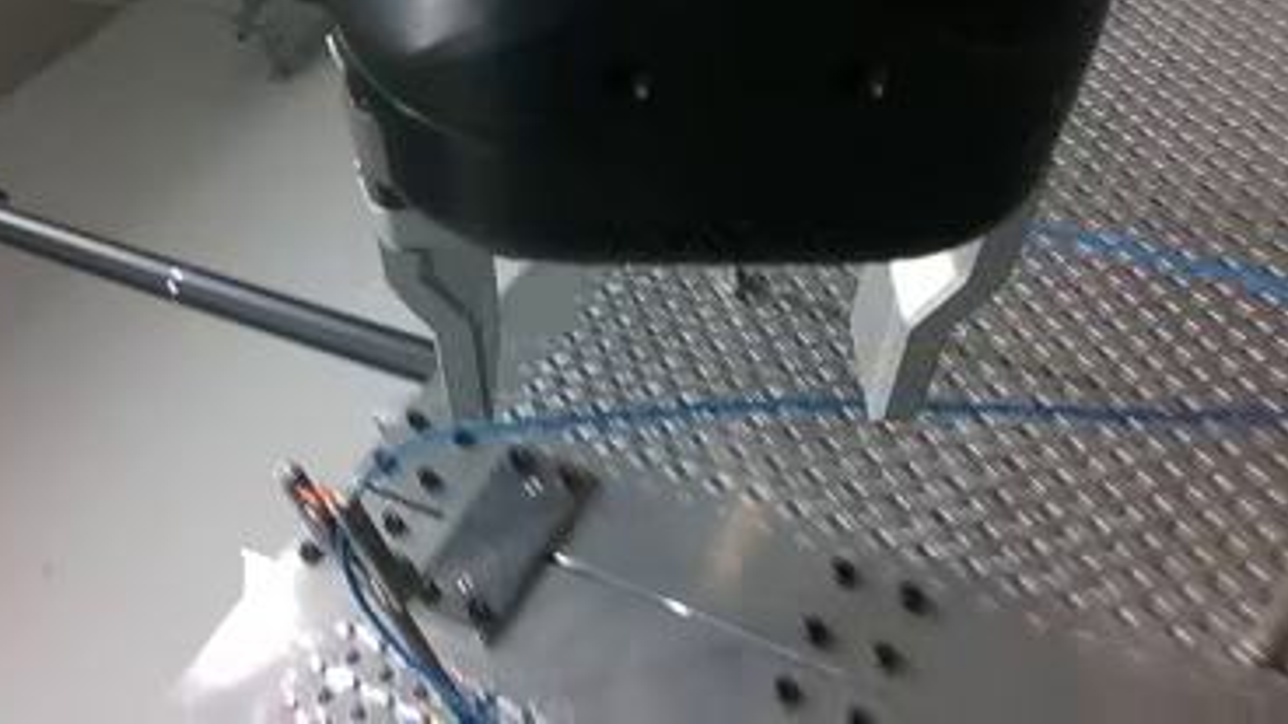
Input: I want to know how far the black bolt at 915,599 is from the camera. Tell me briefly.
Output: It's roughly 45.2 cm from the lens.
